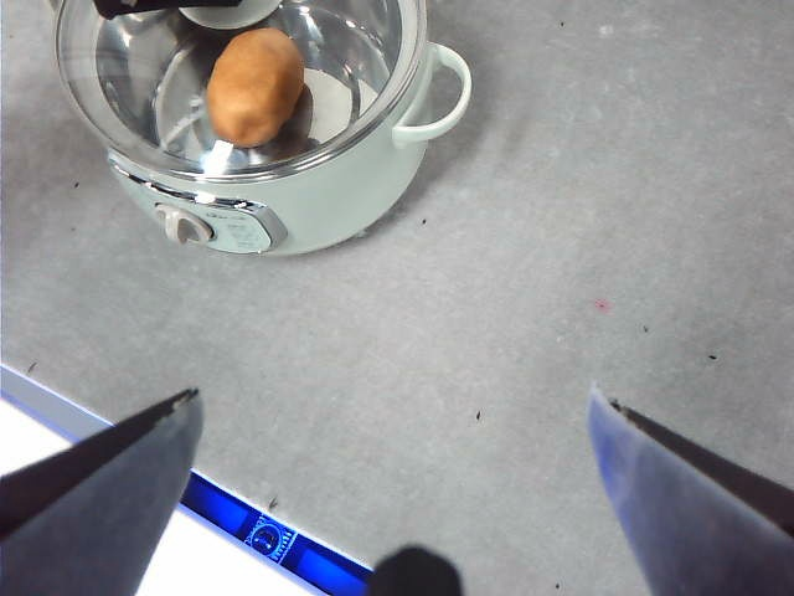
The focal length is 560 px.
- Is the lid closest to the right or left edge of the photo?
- Left
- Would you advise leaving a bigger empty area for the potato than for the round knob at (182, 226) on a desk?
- Yes
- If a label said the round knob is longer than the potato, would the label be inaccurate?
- Yes
